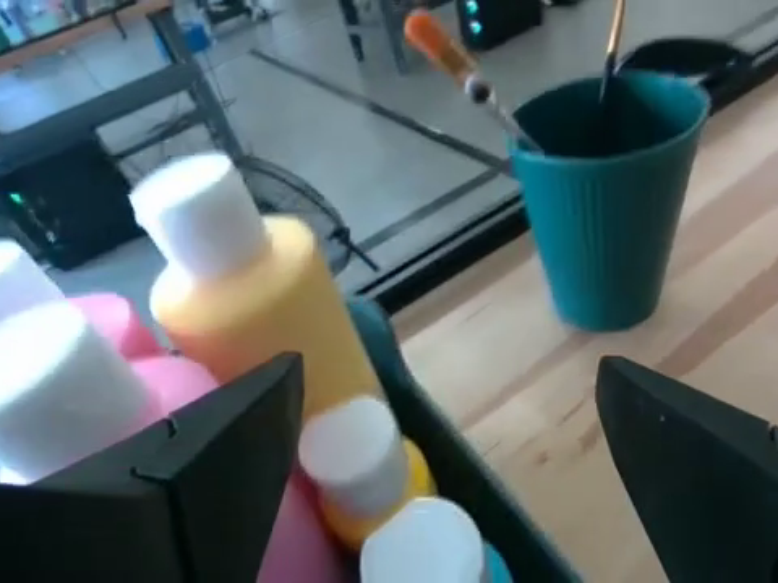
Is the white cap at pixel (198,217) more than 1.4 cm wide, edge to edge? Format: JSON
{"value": true}
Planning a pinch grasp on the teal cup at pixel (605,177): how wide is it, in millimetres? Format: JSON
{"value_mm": 72}
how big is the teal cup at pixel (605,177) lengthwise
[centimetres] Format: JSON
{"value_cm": 11.9}
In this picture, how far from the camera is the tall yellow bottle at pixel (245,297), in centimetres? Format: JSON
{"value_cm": 13.0}
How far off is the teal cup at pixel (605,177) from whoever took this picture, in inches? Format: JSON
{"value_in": 7.8}
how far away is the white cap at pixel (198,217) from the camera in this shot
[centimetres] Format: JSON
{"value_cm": 12.4}
